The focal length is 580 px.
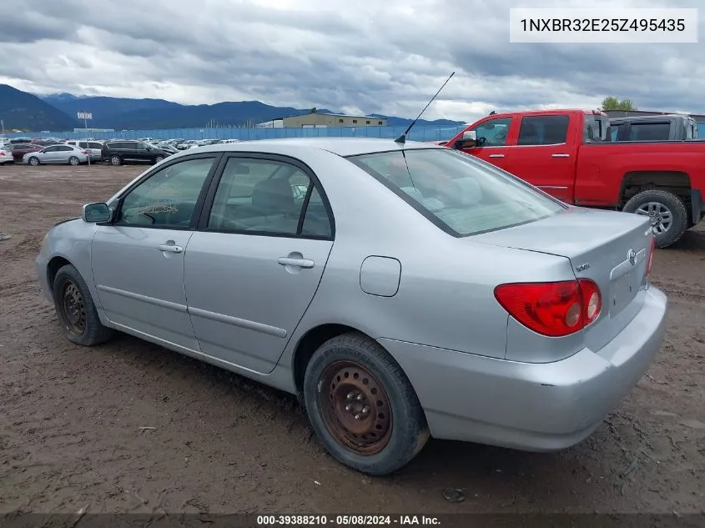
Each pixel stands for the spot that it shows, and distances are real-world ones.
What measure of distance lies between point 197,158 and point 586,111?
695 centimetres

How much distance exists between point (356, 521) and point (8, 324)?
404 centimetres

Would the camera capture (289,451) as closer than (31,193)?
Yes

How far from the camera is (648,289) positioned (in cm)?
318

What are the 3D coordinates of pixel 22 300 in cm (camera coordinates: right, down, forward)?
(-332, 37, 587)

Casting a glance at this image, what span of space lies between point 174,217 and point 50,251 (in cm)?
160

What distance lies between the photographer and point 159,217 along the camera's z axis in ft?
12.5

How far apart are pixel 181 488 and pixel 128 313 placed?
1599mm

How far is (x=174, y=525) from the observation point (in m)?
2.53

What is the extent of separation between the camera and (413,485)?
2.79m

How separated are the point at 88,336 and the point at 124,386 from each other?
825mm

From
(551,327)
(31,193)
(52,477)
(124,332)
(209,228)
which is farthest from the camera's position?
(31,193)

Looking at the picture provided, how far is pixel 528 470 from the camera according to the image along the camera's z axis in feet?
9.52

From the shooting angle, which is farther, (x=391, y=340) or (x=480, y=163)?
(x=480, y=163)

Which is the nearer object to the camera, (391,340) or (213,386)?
(391,340)

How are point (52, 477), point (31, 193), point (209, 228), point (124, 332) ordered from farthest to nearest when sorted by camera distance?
point (31, 193) > point (124, 332) > point (209, 228) > point (52, 477)

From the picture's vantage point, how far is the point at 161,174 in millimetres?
3934

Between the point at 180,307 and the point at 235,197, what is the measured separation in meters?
0.75

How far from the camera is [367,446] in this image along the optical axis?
2832 mm

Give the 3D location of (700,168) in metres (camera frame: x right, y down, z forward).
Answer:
(4.44, -1.21, 7.43)

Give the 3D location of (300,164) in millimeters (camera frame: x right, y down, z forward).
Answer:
(-277, -531, 3115)

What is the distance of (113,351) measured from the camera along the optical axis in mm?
4477

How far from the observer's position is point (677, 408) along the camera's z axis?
347 centimetres
